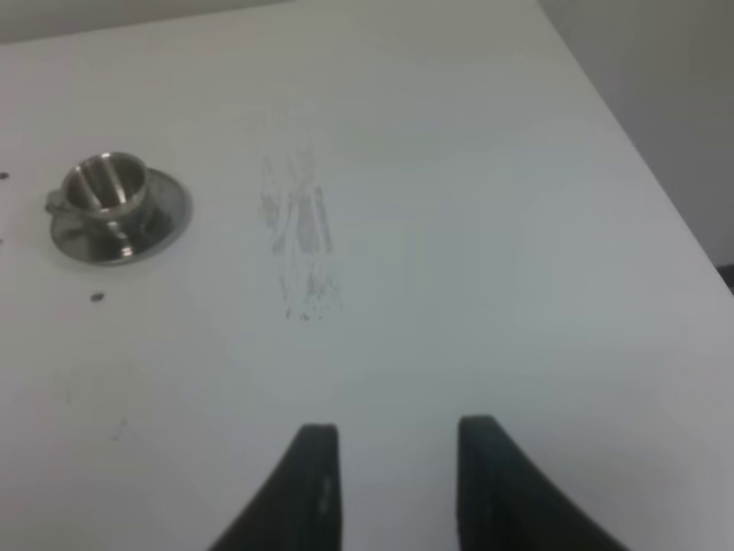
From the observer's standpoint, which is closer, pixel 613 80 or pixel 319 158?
pixel 319 158

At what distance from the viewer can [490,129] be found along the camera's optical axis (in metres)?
0.544

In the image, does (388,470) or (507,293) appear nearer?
(388,470)

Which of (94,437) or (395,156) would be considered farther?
(395,156)

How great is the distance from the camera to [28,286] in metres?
0.457

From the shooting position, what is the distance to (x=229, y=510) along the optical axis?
0.354 meters

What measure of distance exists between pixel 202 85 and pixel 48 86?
0.134 m

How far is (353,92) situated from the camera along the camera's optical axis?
58.1 cm

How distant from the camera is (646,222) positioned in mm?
474

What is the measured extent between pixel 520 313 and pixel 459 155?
0.153m

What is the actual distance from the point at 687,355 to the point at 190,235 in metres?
0.326

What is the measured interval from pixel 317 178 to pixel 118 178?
0.455 feet

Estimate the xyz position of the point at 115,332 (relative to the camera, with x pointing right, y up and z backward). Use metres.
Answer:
(-0.154, -0.032, -0.430)

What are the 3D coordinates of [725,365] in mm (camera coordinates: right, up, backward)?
(206, -49, -399)

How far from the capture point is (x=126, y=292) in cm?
45.0

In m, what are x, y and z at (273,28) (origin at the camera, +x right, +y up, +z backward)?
(-0.085, 0.235, -0.649)

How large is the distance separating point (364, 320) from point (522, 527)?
346 mm

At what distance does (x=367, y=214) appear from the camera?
1.602 feet

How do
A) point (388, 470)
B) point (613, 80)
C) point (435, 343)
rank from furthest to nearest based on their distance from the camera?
1. point (613, 80)
2. point (435, 343)
3. point (388, 470)

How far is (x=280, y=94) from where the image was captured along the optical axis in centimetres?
58.3

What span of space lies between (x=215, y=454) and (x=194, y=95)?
1.093 ft

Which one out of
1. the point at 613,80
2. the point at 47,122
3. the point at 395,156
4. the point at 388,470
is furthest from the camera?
the point at 613,80

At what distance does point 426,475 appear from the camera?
0.362 m
